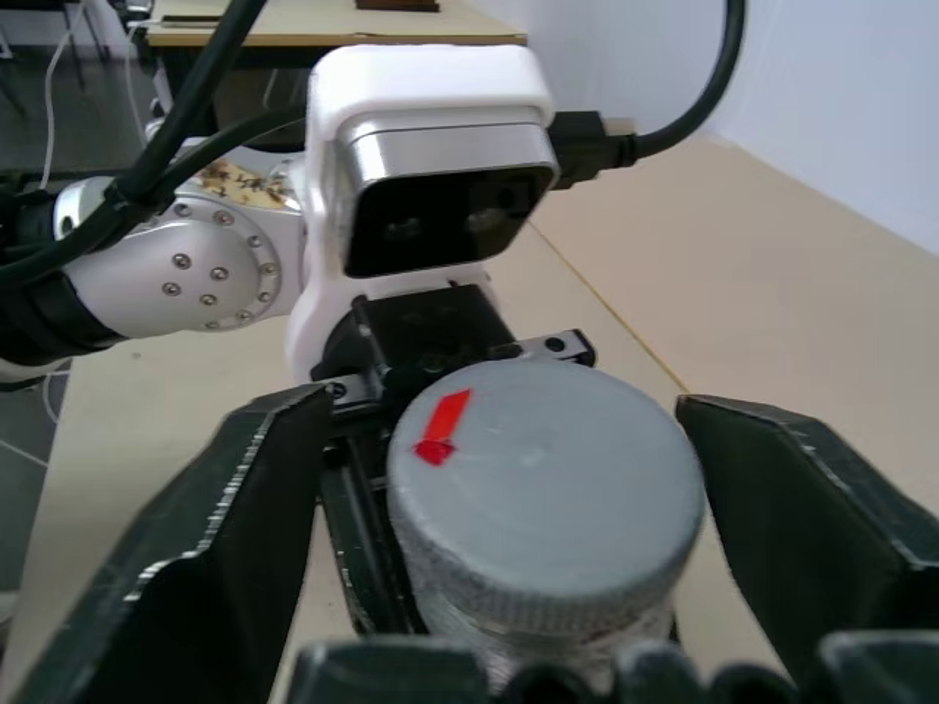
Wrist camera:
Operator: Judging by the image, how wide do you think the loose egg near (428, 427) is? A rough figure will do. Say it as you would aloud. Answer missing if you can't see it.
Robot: missing
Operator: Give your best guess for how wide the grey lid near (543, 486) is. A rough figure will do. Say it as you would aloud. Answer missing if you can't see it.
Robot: Five centimetres
